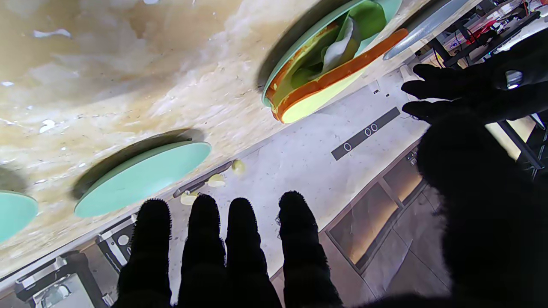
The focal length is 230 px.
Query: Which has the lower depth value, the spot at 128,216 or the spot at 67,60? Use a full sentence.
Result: Looking at the spot at 128,216 and the spot at 67,60, the camera sits closer to the spot at 67,60.
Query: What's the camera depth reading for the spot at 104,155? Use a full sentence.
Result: The camera's distance to the spot at 104,155 comes out to 23.1 cm.
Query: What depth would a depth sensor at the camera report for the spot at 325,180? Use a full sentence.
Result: Measured from the camera, the spot at 325,180 is 75.1 cm away.
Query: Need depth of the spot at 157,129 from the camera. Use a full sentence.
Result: Seen from the camera, the spot at 157,129 lies at a depth of 24.5 cm.
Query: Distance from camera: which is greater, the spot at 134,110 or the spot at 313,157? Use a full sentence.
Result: Between the spot at 134,110 and the spot at 313,157, the greater distance from the camera belongs to the spot at 313,157.
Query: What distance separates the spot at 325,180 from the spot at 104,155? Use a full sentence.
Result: The direct distance between the spot at 325,180 and the spot at 104,155 works out to 63.5 cm.
